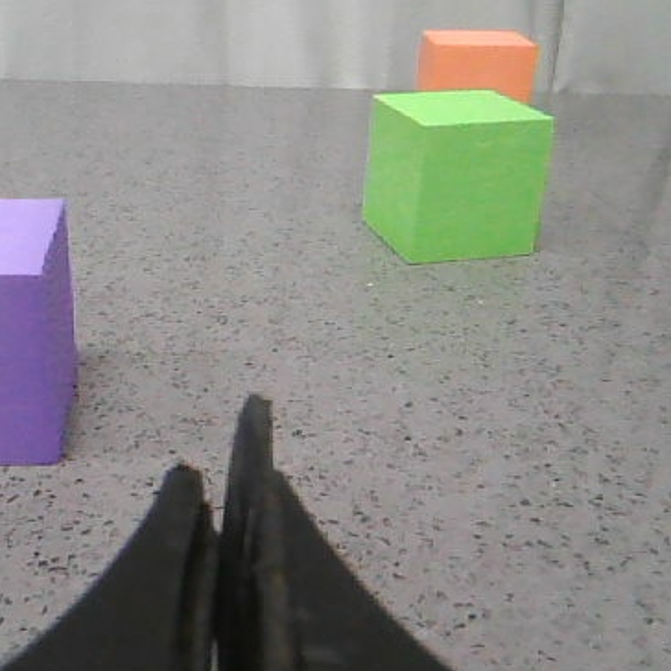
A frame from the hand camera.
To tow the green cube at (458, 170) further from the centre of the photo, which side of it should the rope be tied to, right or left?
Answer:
right
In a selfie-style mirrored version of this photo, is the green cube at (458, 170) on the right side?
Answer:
no
